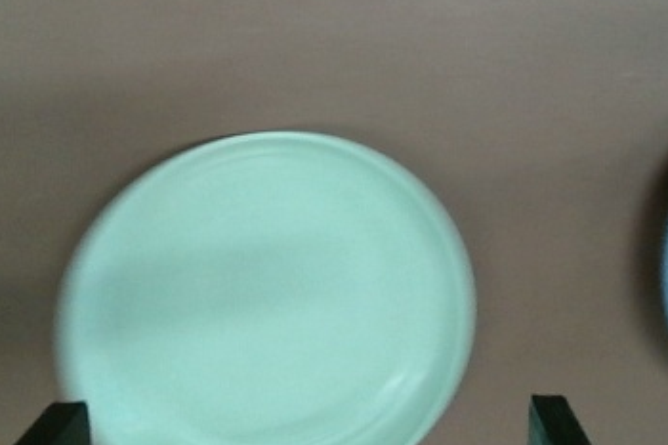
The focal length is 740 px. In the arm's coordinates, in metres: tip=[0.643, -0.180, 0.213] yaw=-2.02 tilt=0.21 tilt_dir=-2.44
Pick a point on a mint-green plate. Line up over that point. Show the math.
Mint-green plate: pixel (264, 321)
Spot straight below the gripper: (260, 191)
Offset right in the picture ≈ -0.001 m
Offset up in the picture ≈ -0.070 m
Picture right, in the arm's axes = (cos(yaw), sin(yaw)) = (cos(-2.02), sin(-2.02)) = (-0.434, -0.901)
Picture up, in the arm's axes = (-sin(yaw), cos(yaw)) = (0.901, -0.434)
Move = offset right × picture right + offset up × picture up = -0.001 × (-0.434, -0.901) + (-0.070) × (0.901, -0.434) = (-0.063, 0.031) m
Goal = tip + move = (0.643, -0.180) + (-0.063, 0.031) = (0.580, -0.149) m
Distance to move = √((-0.063)² + 0.031²) = 0.070 m
Lined up before moving (within 0.02 m)? 0.070 ≥ 0.02, so no
